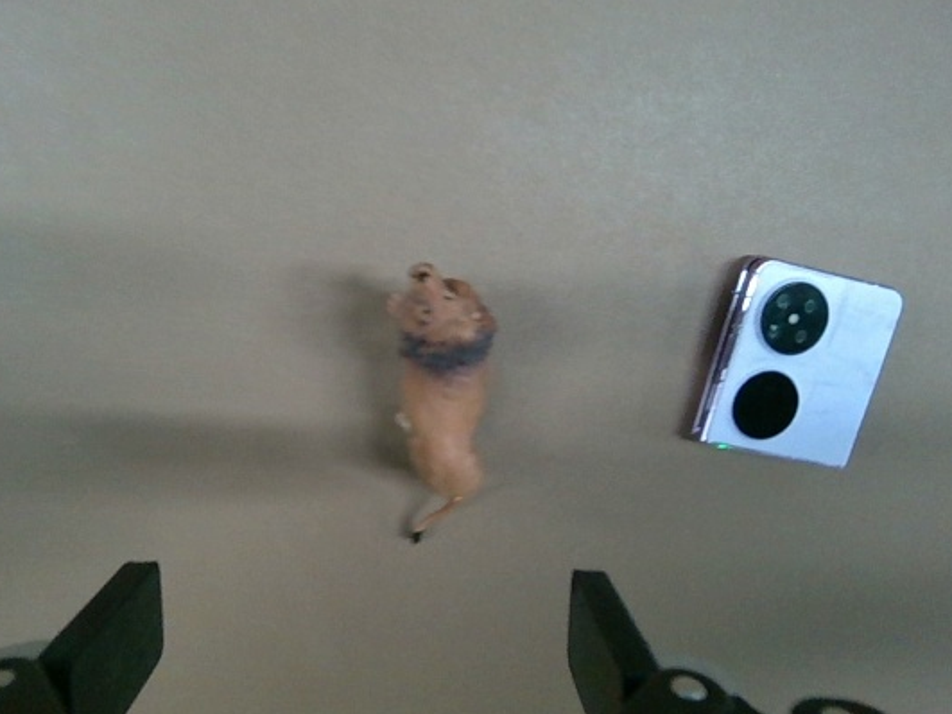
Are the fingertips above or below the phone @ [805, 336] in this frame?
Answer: Below.
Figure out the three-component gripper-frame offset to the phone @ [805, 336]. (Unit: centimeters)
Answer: Right 18.2 cm, up 5.5 cm, forward 14.3 cm.
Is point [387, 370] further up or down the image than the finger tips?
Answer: Up.
